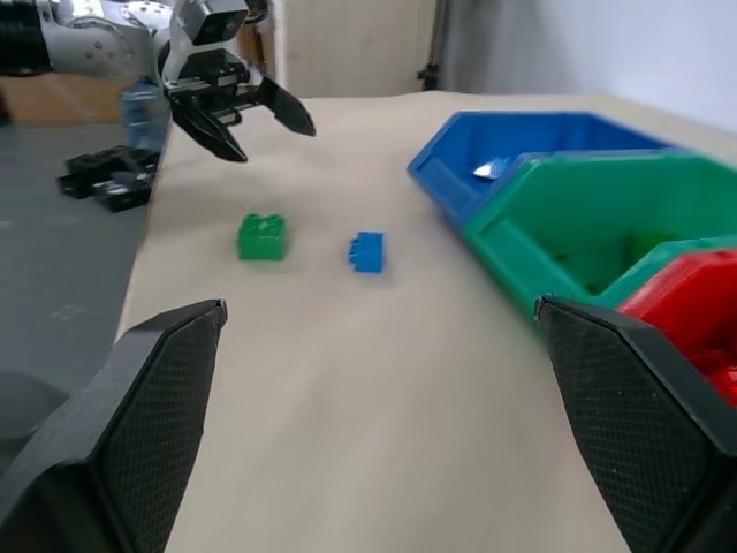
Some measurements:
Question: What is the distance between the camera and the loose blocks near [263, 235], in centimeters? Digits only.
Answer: 30.7

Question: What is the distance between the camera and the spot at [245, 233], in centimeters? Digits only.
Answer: 30.9

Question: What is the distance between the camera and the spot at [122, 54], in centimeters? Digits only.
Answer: 35.4

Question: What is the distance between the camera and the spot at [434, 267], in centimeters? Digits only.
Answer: 31.4

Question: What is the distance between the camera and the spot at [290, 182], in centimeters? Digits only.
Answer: 42.8

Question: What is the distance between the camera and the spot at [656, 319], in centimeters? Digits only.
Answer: 19.3

